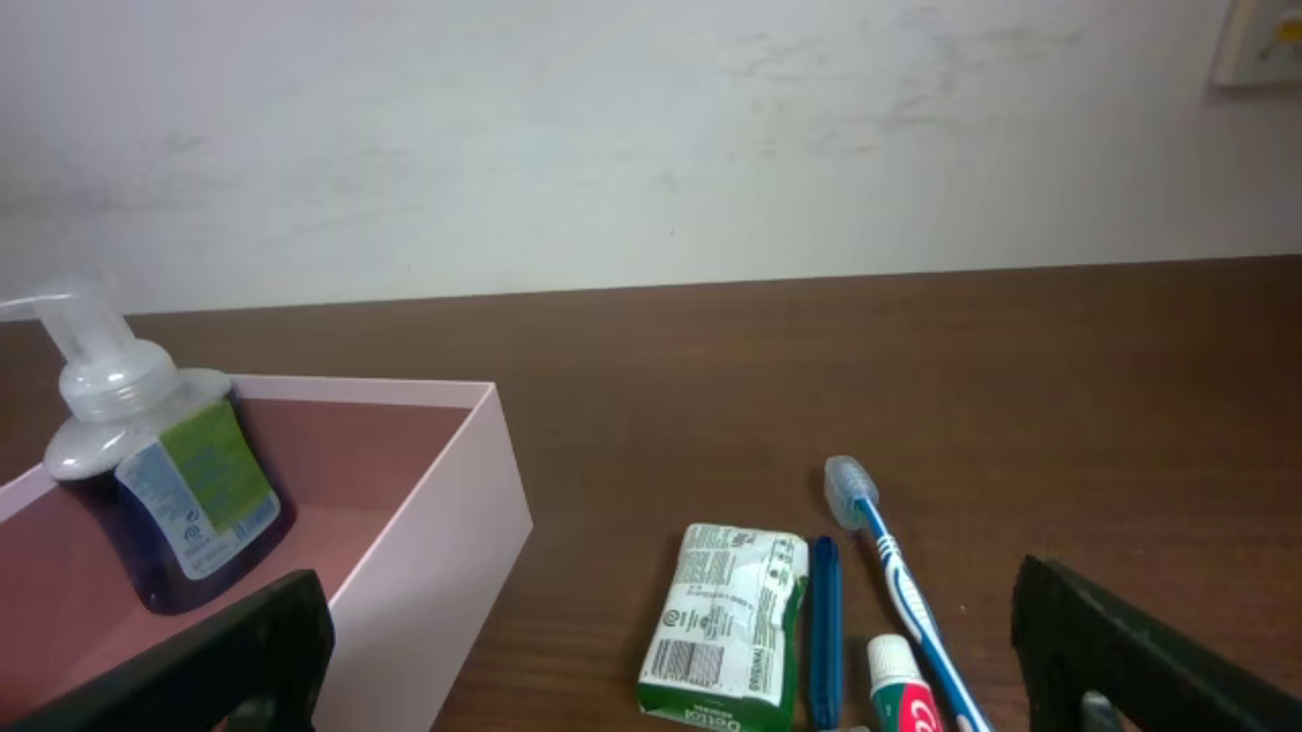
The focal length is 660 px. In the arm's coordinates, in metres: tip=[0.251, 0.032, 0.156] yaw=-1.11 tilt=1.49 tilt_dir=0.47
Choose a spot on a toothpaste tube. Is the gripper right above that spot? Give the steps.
Toothpaste tube: at (902, 692)
Spot straight below the gripper: below the picture
Gap right in the picture ≈ 0.075 m
Gap up in the picture ≈ 0.079 m
Picture right, in the arm's axes = (cos(yaw), sin(yaw)) = (cos(-1.11), sin(-1.11)) = (0.445, -0.896)
Picture up, in the arm's axes = (-sin(yaw), cos(yaw)) = (0.896, 0.445)
Move = gap right · picture right + gap up · picture up = 0.075 · (0.445, -0.896) + 0.079 · (0.896, 0.445) = (0.104, -0.032) m
New position = tip + move = (0.251, 0.032) + (0.104, -0.032) = (0.355, 0.000) m
Length of the move = √(0.104² + (-0.032)²) = 0.109 m
Lined up (within 0.02 m)? 0.109 ≥ 0.02, so no
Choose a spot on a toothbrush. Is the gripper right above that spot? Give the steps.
Toothbrush: at (851, 489)
Spot straight below the gripper: below the picture
Gap right in the picture ≈ 0.086 m
Gap up in the picture ≈ 0.189 m
Picture right, in the arm's axes = (cos(yaw), sin(yaw)) = (cos(-1.11), sin(-1.11)) = (0.445, -0.896)
Picture up, in the arm's axes = (-sin(yaw), cos(yaw)) = (0.896, 0.445)
Move = gap right · picture right + gap up · picture up = 0.086 · (0.445, -0.896) + 0.189 · (0.896, 0.445) = (0.208, 0.007) m
New position = tip + move = (0.251, 0.032) + (0.208, 0.007) = (0.459, 0.039) m
Length of the move = √(0.208² + 0.007²) = 0.208 m
Lined up (within 0.02 m)? 0.208 ≥ 0.02, so no
